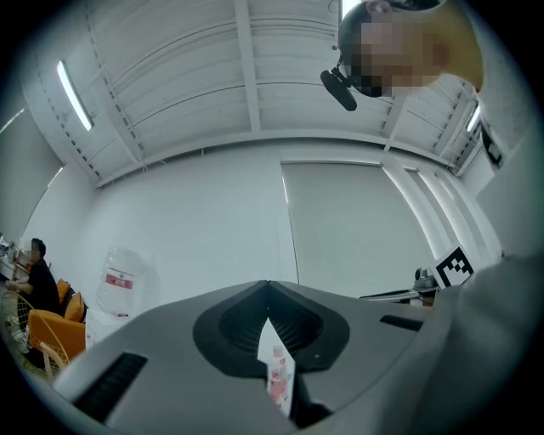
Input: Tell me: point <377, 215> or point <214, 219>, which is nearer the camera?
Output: Point <214, 219>
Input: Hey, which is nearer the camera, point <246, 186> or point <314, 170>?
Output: Point <246, 186>
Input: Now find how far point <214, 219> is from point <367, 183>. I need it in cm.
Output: 171.8 cm
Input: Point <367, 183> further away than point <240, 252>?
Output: Yes
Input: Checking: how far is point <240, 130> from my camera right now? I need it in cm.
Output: 138.7 cm
